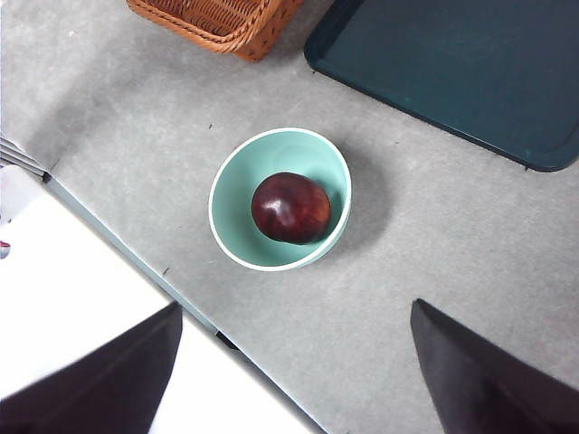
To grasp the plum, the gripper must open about 6 cm.
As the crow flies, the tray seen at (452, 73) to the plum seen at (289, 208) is 19 cm.
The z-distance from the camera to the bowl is 36 cm.
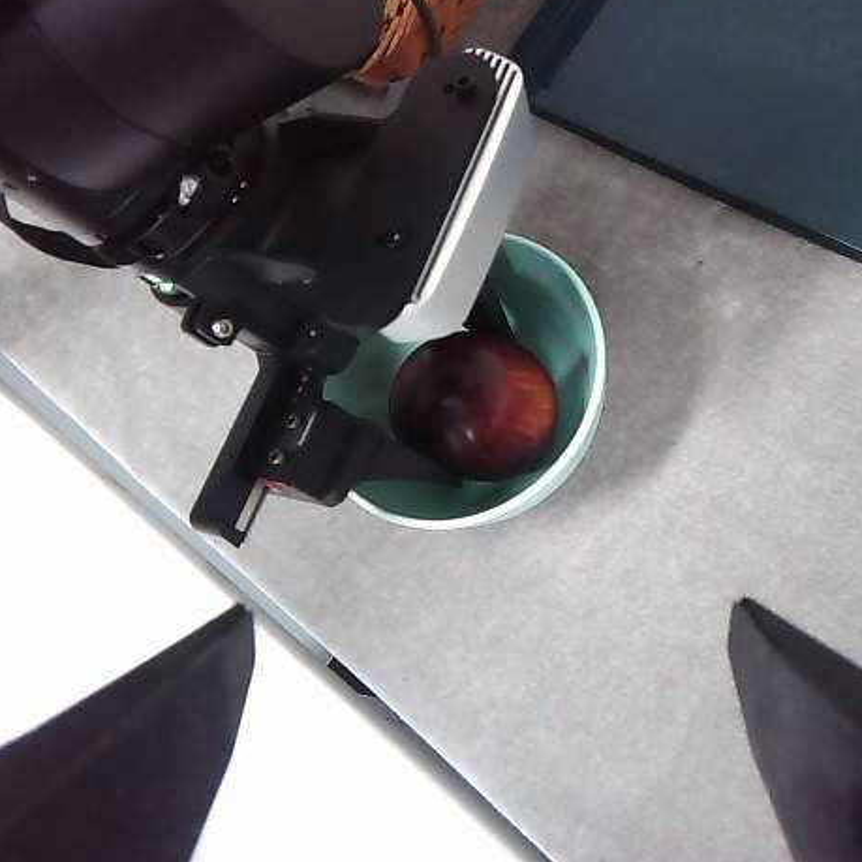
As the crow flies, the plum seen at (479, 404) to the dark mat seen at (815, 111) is 19 cm.
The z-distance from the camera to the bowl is 33 cm.
